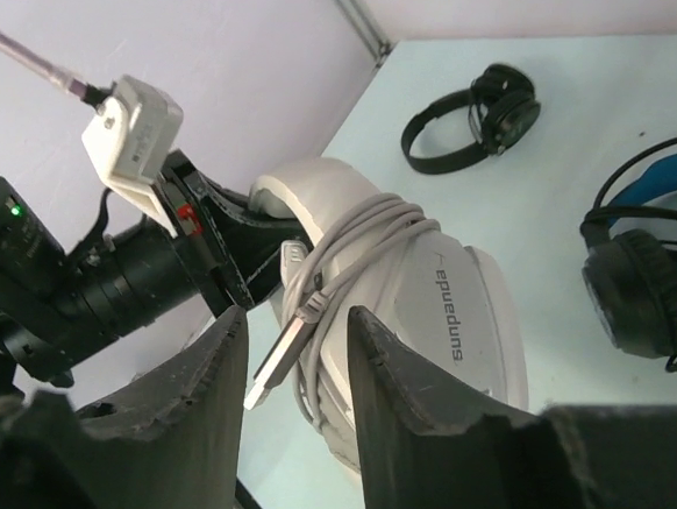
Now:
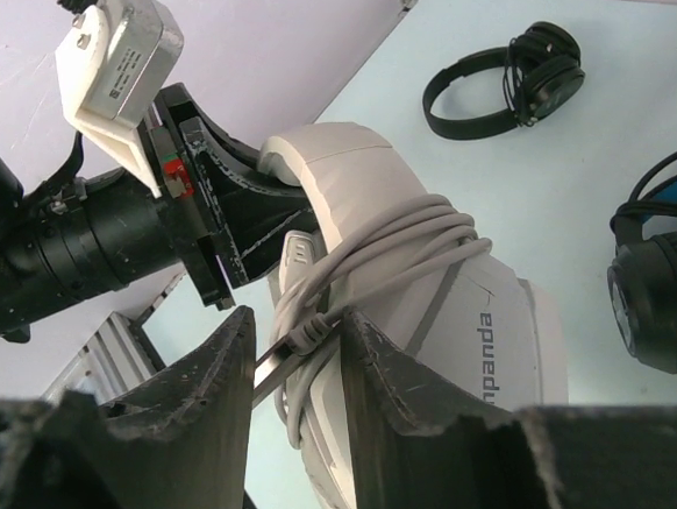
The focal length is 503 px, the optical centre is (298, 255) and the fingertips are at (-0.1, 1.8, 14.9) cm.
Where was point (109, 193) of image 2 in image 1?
[133, 243]
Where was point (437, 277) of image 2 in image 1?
[400, 249]
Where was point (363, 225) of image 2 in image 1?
[337, 220]
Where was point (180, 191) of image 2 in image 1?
[192, 229]
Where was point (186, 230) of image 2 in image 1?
[200, 262]
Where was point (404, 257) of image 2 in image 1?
[372, 239]
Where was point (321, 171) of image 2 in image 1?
[301, 190]
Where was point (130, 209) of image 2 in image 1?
[152, 252]
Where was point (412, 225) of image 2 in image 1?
[374, 215]
